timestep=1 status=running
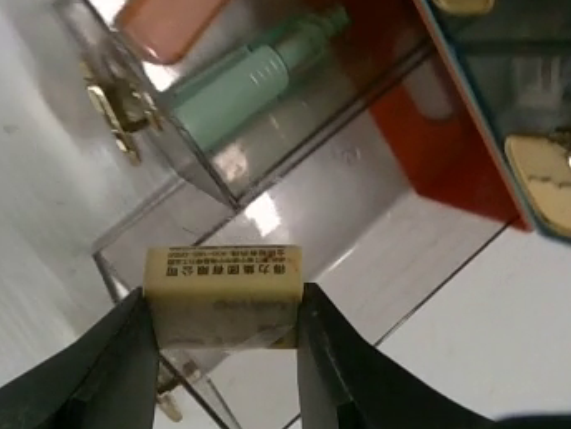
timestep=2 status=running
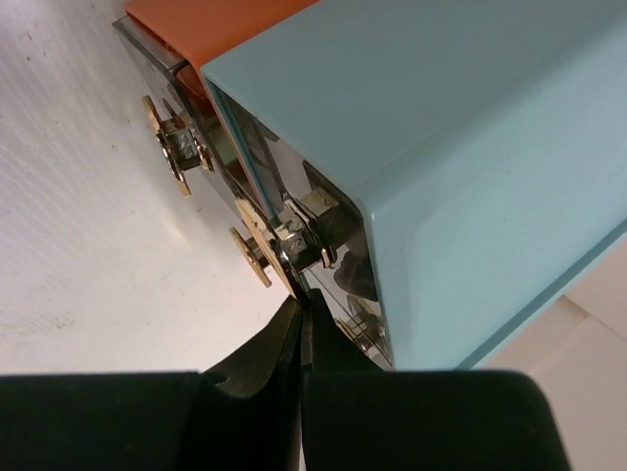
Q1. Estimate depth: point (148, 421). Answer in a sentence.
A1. From the look of it, point (148, 421) is 3.1 cm from the camera.

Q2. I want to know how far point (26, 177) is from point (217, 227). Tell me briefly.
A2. The 3D distance between point (26, 177) and point (217, 227) comes to 10.1 cm.

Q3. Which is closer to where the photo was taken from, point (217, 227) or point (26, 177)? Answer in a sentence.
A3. Between point (217, 227) and point (26, 177), the lens is nearest to point (26, 177).

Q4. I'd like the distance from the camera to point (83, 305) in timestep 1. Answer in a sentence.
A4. Along the camera's viewing axis, point (83, 305) in timestep 1 is 25.6 cm out.

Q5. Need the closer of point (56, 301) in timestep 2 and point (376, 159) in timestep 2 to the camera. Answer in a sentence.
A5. From the camera's viewpoint, the closer of point (56, 301) in timestep 2 and point (376, 159) in timestep 2 is point (376, 159) in timestep 2.

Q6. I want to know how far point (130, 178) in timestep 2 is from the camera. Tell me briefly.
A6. The depth of point (130, 178) in timestep 2 is 19.9 cm.

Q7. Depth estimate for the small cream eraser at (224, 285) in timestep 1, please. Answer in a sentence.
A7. The distance from the camera to the small cream eraser at (224, 285) in timestep 1 is 13.2 cm.

